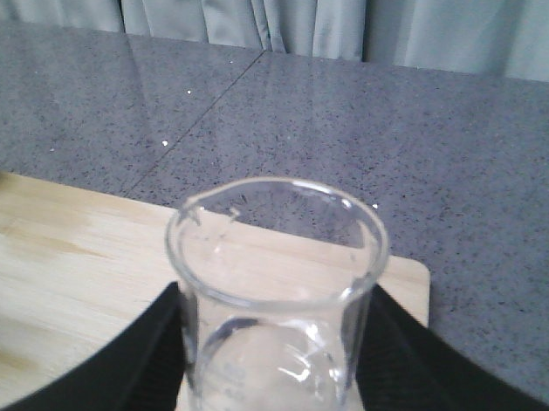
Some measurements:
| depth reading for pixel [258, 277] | 113 mm |
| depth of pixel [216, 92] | 438 mm |
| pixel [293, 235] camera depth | 107 mm |
